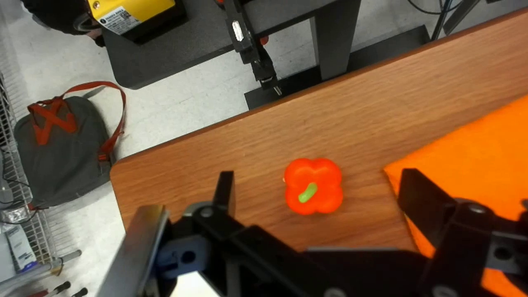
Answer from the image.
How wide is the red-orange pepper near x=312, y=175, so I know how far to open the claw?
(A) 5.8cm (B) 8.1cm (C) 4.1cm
C
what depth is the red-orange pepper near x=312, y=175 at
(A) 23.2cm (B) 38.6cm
A
